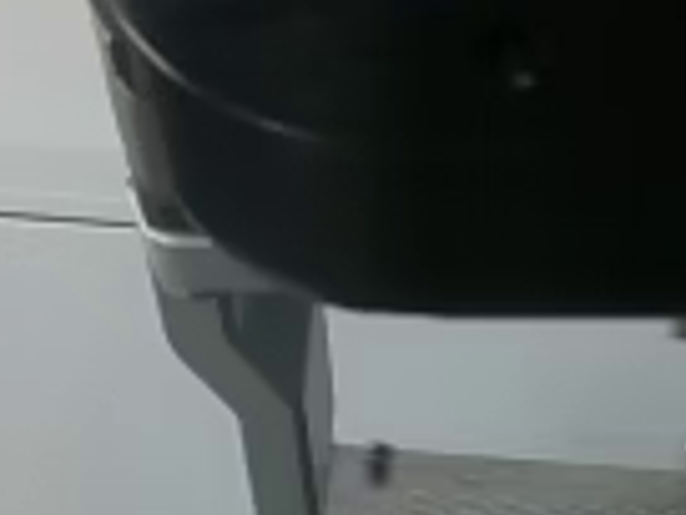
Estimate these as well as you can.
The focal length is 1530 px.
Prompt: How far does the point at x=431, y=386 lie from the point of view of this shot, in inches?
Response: 48.1 in

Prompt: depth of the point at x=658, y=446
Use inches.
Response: 46.9 in

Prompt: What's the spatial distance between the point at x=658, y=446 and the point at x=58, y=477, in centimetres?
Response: 49.5 cm

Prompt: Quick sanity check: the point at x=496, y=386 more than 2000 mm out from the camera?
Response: no

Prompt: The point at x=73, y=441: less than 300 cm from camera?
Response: yes

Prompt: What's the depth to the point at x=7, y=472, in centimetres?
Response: 128.9 cm

